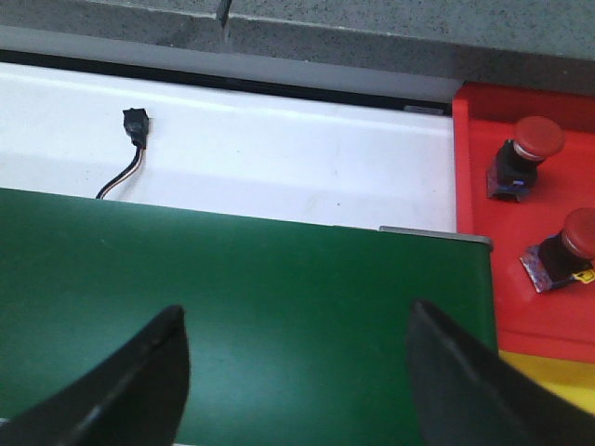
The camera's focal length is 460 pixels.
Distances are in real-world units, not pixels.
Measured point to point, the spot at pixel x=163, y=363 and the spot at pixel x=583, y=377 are 34.2cm apart.
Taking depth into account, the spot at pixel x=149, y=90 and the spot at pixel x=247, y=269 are 25.9cm apart.
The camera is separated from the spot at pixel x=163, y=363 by 9.2cm.
